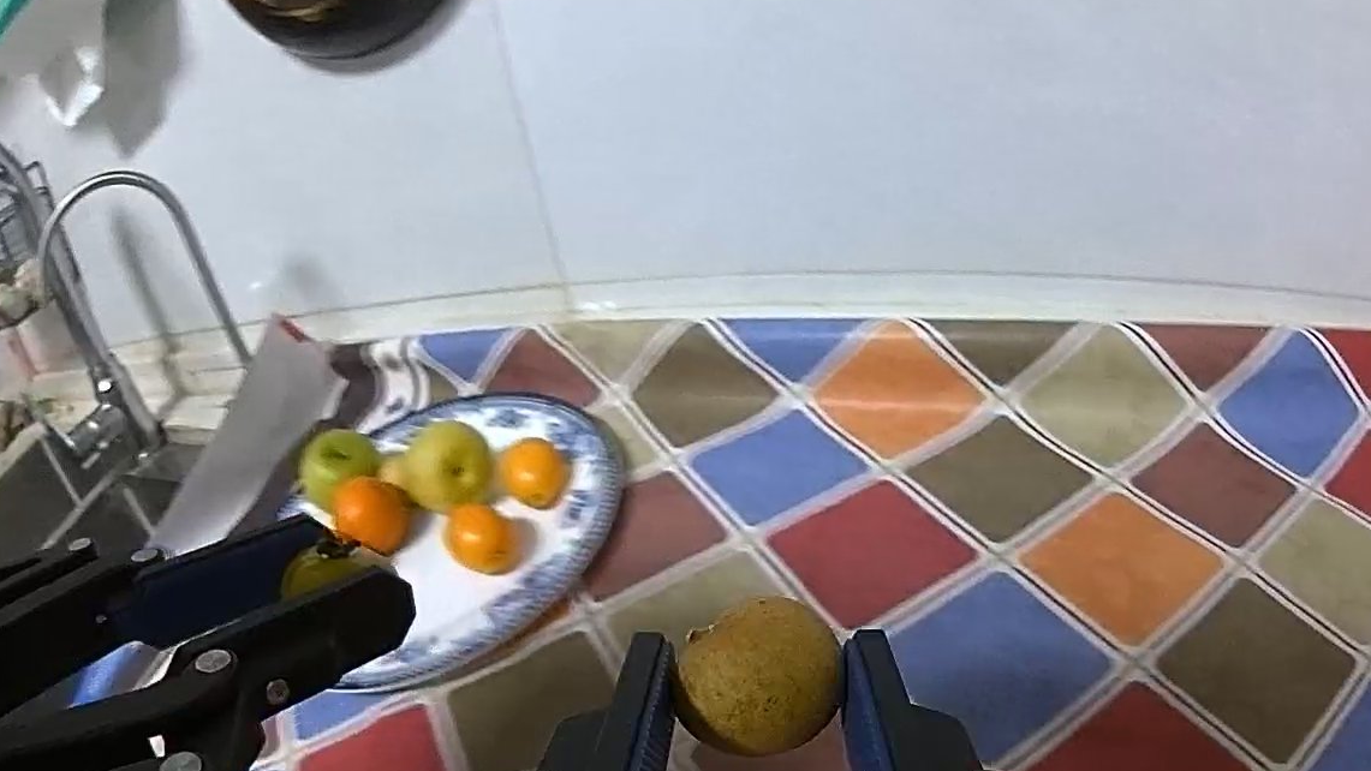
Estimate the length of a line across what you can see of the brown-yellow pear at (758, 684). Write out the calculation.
Real size ≈ 2.5 cm
Edges: (751, 598), (765, 757)
Size in pixels = √((765 − 751)² + (757 − 598)²) = 160 px
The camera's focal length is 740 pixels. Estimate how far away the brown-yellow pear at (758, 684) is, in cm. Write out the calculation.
Depth = focal length × real size / size in pixels = 740 × 2.5 / 160 = 11.6 cm
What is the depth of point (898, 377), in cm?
37.4
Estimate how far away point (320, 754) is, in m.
0.252
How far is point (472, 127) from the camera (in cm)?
38.1
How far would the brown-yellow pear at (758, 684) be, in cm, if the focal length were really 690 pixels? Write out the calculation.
Depth = focal length × real size / size in pixels = 690 × 2.5 / 160 = 10.8 cm
